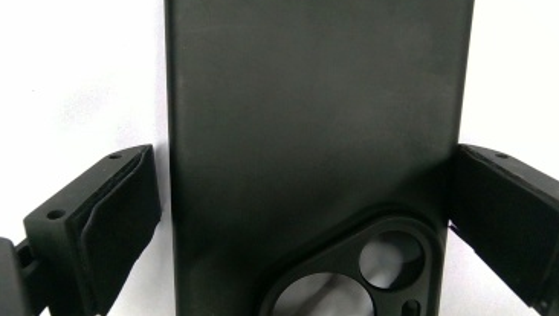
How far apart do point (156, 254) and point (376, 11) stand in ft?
0.292

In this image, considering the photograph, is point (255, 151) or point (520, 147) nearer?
point (255, 151)

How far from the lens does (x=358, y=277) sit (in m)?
0.083

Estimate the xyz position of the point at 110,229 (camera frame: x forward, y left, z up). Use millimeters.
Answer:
(66, 34, -15)

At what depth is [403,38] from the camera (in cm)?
7.8

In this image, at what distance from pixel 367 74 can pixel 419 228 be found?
0.040 meters

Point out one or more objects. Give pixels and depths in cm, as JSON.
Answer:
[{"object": "case", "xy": [318, 115], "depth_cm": 7.9}]

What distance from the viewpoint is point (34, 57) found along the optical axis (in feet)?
0.295

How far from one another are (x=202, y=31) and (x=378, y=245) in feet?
0.226

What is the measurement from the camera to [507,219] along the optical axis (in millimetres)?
70

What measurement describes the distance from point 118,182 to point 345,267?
2.24 inches

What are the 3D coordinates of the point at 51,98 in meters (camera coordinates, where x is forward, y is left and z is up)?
(0.092, 0.064, 0.017)

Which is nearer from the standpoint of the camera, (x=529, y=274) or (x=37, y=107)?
(x=529, y=274)

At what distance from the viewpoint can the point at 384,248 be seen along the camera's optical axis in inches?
3.48

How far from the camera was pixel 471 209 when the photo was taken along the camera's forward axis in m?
0.080

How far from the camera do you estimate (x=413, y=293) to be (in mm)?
89

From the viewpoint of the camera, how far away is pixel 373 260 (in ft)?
0.294
